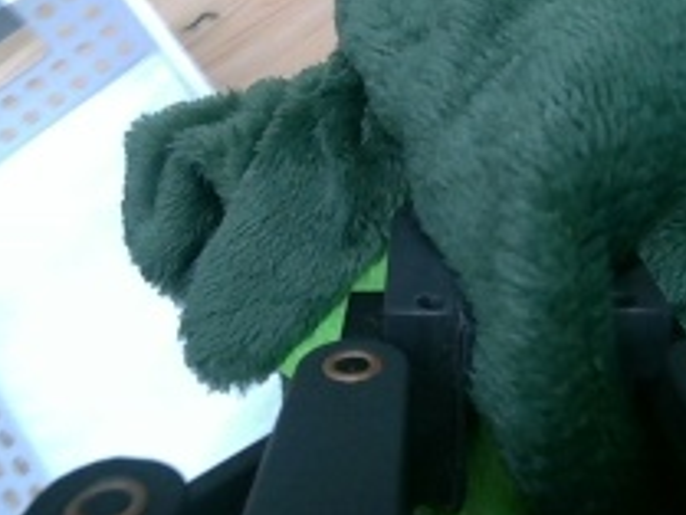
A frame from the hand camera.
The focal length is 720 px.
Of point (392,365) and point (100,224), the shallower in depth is point (392,365).
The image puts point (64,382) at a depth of 34.2 cm.
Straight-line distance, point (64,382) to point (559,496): 30.8 cm.
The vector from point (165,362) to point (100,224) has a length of 7.6 cm.
